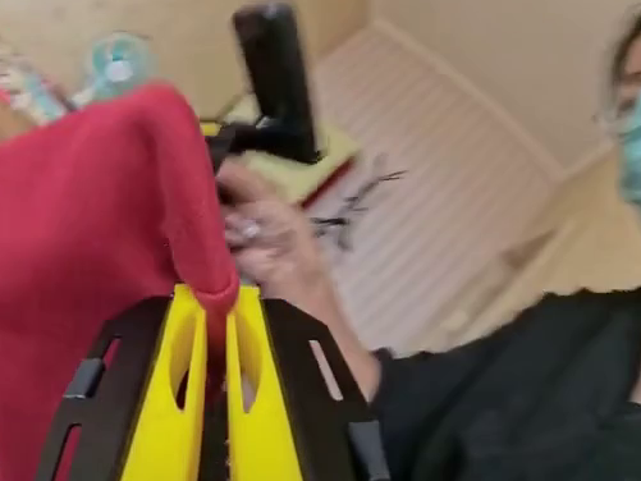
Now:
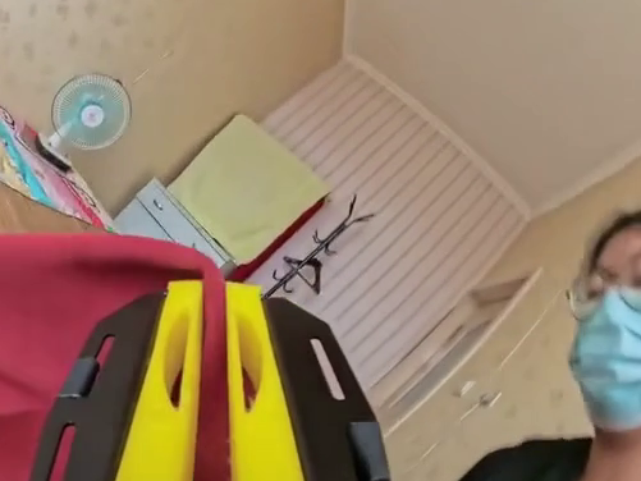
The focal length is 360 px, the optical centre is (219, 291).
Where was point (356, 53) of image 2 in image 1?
[382, 17]
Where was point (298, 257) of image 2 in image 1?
[327, 216]
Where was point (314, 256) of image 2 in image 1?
[343, 215]
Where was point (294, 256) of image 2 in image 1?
[323, 215]
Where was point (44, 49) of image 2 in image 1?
[72, 10]
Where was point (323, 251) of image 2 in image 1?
[353, 209]
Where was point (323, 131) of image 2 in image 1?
[351, 92]
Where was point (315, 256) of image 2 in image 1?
[344, 215]
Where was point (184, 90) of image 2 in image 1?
[211, 51]
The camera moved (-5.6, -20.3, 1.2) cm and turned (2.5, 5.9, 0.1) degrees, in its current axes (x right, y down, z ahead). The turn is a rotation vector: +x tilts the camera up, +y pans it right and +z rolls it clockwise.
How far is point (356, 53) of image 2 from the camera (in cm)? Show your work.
Match in image 1: (382, 17)
Lens distortion: too large to triangulate
Estimated depth ≈ 285.5 cm
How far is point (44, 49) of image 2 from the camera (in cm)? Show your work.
Match in image 1: (72, 10)
Lens distortion: too large to triangulate
Estimated depth ≈ 136.9 cm
